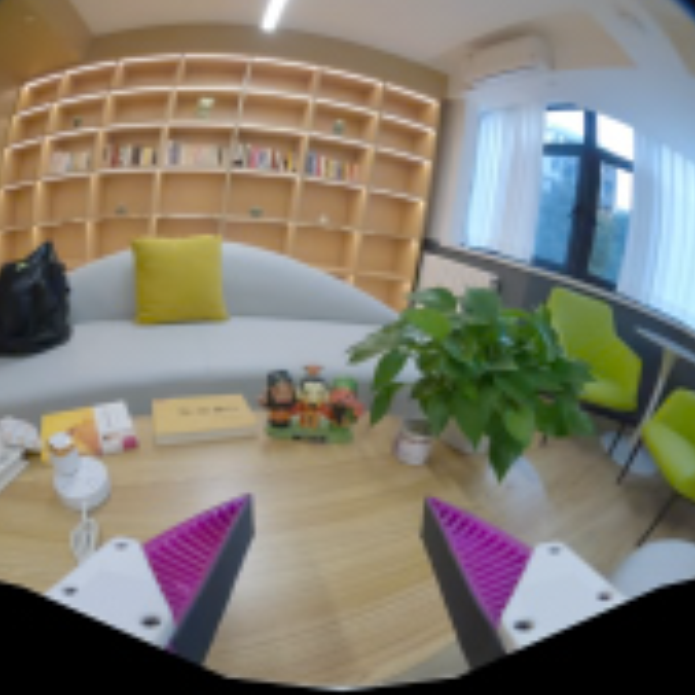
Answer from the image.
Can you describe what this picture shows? A gripper with two purple-lined fingers reaches over a wooden table holding books, colourful figurines, a white device and a leafy plant, with a pale sofa, a large shelf unit, green chairs and a window beyond.
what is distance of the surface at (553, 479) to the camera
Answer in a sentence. The surface at (553, 479) lies at roughly 155 cm from the camera.
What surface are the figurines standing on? They are on a light wooden table.
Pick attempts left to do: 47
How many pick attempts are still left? There are 47 pick attempts left.
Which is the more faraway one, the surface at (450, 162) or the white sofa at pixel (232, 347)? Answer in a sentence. Depth comparison of the surface at (450, 162) and the white sofa at pixel (232, 347): the farther is the surface at (450, 162).
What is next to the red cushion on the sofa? The cushion is yellow-green, not red; a black bag is near it.
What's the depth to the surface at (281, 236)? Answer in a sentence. The distance from the camera to the surface at (281, 236) is 286 cm.
